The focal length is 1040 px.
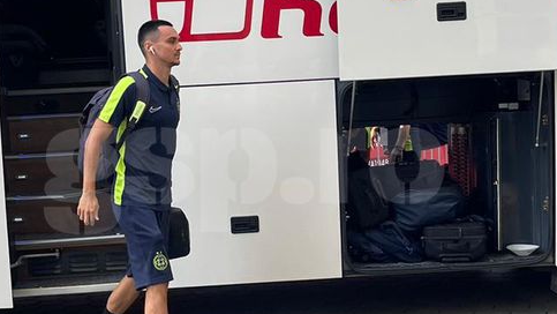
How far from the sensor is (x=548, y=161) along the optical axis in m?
6.22

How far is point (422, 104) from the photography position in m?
6.43

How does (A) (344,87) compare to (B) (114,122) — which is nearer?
(B) (114,122)

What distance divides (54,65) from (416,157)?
2.54m

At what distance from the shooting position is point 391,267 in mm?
6184

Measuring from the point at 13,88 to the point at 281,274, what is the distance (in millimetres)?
2314

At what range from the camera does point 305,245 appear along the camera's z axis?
601cm

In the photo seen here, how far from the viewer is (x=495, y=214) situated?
6573 mm

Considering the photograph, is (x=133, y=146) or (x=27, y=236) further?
(x=27, y=236)

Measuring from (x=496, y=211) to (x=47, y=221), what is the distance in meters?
2.78

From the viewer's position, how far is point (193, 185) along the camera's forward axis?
5.90 meters

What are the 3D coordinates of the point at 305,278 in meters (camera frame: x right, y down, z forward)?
(0.15, 0.71, 6.03)

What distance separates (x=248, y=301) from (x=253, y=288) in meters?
0.49

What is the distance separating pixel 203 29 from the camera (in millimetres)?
5787

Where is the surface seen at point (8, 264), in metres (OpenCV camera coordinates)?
(-1.49, 0.60, 5.68)

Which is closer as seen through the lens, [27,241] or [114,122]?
[114,122]

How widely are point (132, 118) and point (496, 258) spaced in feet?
8.46

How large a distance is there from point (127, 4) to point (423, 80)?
6.13 feet

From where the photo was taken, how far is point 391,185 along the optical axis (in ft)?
21.5

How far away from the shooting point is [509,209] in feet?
21.4

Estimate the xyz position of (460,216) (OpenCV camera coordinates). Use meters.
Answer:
(1.14, 0.37, 6.56)
